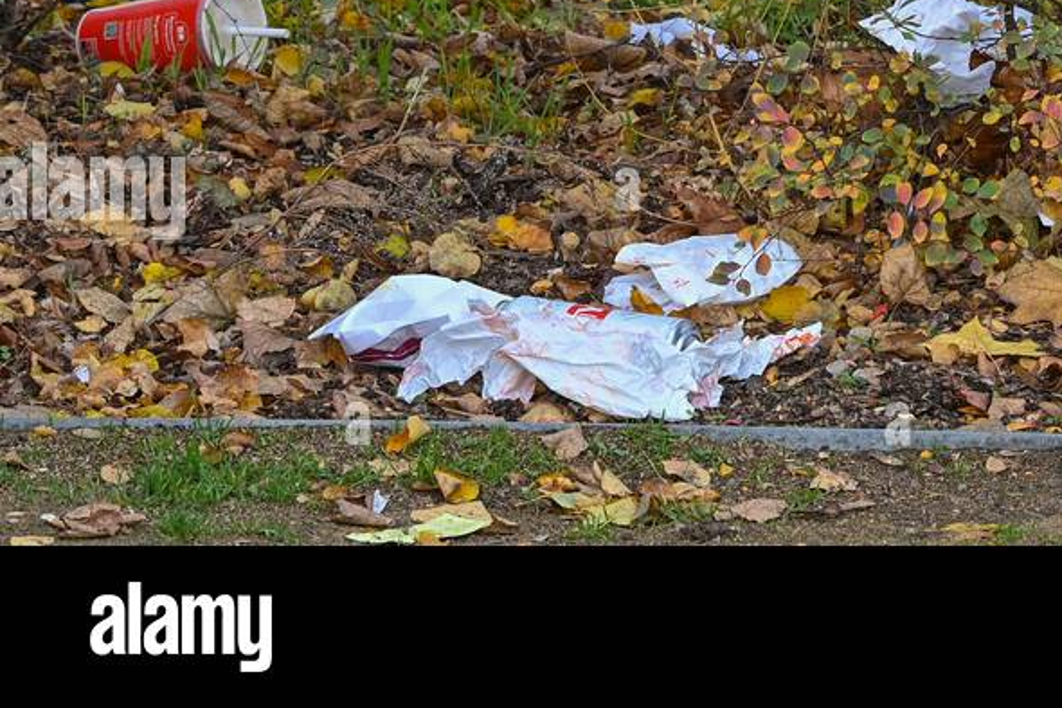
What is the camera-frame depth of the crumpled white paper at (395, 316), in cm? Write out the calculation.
Edges: (311, 338), (503, 296)
Real size across the view ≈ 27.4 cm
Size in the image = √((503 - 311)² + (338 - 296)²) = 197 px
Focal length ≈ 6120 px
Depth = focal length × real size / size in the image = 6120 × 27.4 / 197 = 851.2 cm
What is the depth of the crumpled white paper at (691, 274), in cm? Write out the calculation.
Edges: (607, 283), (803, 261)
Real size across the view ≈ 29.1 cm
Size in the image = √((803 - 607)² + (283 - 261)²) = 197 px
Depth = focal length × real size / size in the image = 6120 × 29.1 / 197 = 904.0 cm
